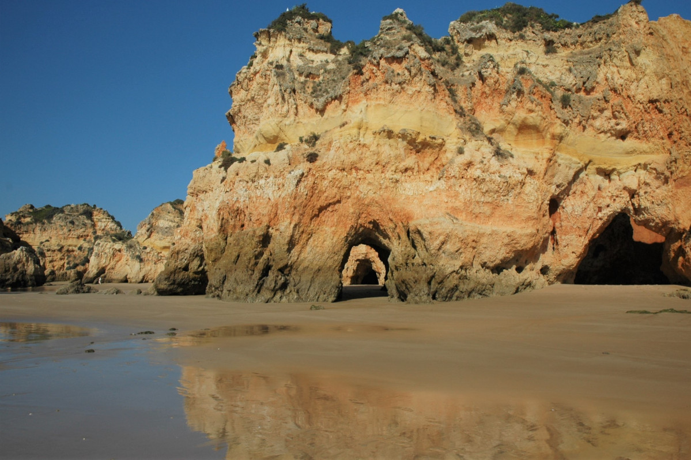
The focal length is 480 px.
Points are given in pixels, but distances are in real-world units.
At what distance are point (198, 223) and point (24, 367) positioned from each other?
1258cm

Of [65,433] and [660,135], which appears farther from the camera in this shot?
[660,135]

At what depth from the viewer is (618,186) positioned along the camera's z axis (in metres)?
15.5

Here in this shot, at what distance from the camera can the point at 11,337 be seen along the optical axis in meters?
7.80

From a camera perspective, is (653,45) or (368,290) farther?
(368,290)

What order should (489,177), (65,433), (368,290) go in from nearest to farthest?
(65,433)
(489,177)
(368,290)

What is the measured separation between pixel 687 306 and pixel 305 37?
14.5 meters

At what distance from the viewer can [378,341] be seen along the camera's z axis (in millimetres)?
7289

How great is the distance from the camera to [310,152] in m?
14.9

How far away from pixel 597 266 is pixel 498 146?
305 inches

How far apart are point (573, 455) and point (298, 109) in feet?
49.4

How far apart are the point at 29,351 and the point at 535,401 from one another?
632cm

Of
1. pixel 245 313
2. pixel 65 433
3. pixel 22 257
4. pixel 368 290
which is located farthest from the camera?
pixel 22 257

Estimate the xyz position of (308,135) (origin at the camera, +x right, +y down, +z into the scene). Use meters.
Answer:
(-1.23, -3.10, 15.98)

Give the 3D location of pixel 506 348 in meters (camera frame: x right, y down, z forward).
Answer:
(2.17, 1.60, 6.55)

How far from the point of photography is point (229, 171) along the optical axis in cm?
1595

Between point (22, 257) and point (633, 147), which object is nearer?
point (633, 147)

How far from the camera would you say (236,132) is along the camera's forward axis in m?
18.9

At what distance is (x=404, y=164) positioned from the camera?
576 inches

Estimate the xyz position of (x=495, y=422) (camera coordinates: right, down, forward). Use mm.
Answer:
(1125, 1440, 3625)

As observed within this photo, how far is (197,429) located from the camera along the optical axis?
11.4ft

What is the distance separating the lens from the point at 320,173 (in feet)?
48.2

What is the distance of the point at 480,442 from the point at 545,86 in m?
14.8
